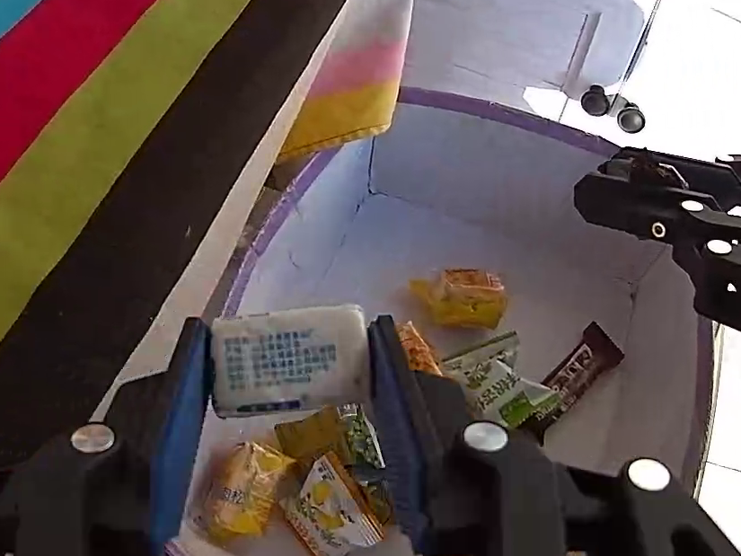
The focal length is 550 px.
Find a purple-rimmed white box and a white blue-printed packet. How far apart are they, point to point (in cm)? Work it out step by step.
Purple-rimmed white box: at (472, 107), depth ≈ 34.1 cm
White blue-printed packet: at (290, 372), depth ≈ 10.8 cm
Gap in the image plane ≈ 15.1 cm
Depth gap = 34.1 - 10.8 = 23.3 cm
Total distance = sqrt(gap in the image plane^2 + depth gap^2) = sqrt(15.1^2 + 23.3^2) = 27.8 cm
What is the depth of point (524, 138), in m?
0.34
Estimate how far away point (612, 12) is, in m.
0.37
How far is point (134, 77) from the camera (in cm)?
19.9
